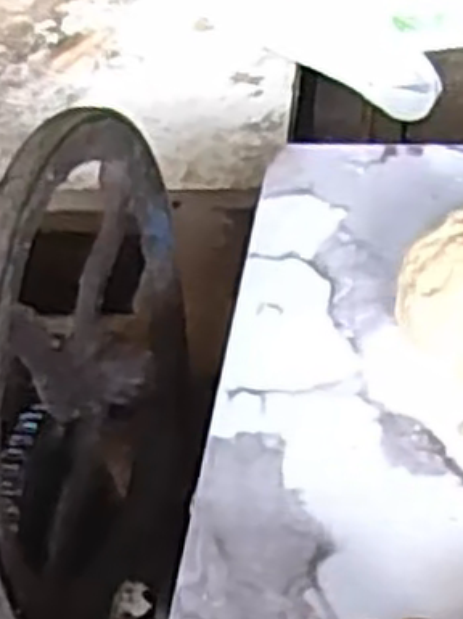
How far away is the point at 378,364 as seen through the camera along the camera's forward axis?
0.535 m

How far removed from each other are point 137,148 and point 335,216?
0.113 metres

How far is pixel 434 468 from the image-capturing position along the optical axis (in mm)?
495

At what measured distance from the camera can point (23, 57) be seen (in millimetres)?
1074

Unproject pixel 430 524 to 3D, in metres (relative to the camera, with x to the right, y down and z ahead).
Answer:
(0.088, 0.096, 0.478)

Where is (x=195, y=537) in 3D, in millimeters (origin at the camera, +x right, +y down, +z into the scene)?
(-16, 103, 496)

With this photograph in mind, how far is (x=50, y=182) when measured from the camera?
1.552 ft

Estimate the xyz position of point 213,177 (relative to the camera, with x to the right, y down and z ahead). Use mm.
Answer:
(-15, -113, 938)

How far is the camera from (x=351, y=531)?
0.483 m

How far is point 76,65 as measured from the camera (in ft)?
3.453

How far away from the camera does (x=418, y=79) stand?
36.05 inches

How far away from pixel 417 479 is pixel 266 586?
8.3 centimetres

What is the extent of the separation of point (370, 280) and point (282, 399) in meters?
0.084

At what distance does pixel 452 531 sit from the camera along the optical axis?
0.474 m

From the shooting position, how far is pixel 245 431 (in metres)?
0.526

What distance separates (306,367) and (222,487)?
7.5 centimetres
